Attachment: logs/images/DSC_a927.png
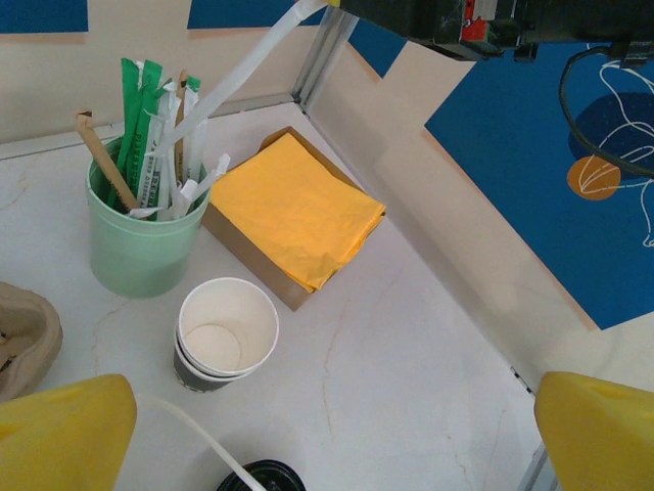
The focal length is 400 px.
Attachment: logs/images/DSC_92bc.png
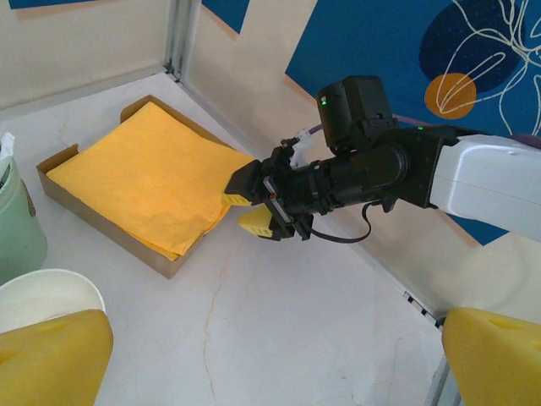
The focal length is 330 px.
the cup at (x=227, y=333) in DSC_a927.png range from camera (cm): 43.0
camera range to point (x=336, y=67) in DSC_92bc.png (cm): 50.3
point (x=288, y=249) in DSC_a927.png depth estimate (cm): 53.3
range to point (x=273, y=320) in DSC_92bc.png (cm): 45.2
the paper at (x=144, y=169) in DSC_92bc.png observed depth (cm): 46.7
